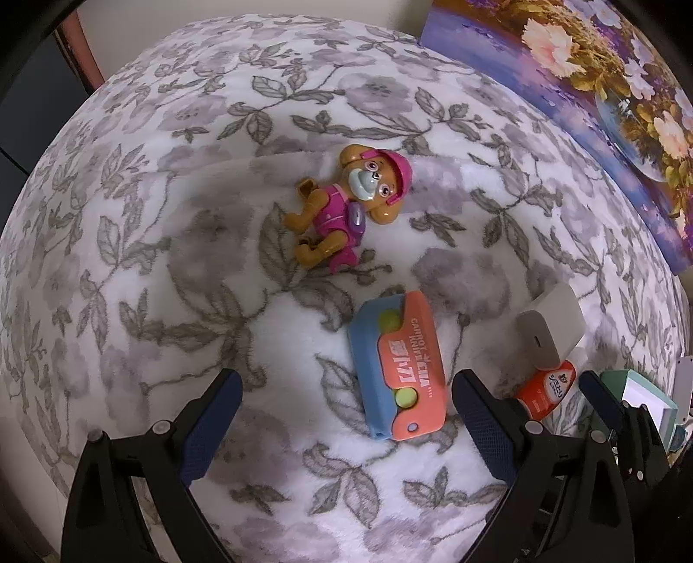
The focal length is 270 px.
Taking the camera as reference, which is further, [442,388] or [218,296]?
[218,296]

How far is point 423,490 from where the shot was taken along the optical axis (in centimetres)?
12.0

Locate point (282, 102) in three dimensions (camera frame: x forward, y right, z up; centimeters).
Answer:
(17.0, -5.1, 15.9)

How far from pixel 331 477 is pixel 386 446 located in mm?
35

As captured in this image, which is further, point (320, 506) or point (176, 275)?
point (176, 275)

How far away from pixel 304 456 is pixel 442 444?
3.02 inches

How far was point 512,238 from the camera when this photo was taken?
0.508 ft

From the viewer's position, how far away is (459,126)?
0.577 feet

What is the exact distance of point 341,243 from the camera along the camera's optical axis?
127mm

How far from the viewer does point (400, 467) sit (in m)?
0.123

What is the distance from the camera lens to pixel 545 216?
16.3cm

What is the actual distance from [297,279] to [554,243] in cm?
19.3

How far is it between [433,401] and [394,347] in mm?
32

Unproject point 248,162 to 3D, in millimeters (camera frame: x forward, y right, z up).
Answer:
(144, -61, 85)

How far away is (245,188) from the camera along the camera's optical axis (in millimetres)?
148

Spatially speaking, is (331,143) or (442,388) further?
(331,143)

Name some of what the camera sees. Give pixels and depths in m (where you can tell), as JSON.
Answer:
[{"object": "orange-and-blue case", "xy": [400, 366], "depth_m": 0.115}, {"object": "dark cabinet", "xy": [34, 108]}, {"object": "pink-and-tan toy dog", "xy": [346, 208], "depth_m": 0.127}]

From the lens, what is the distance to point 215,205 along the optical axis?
0.478ft
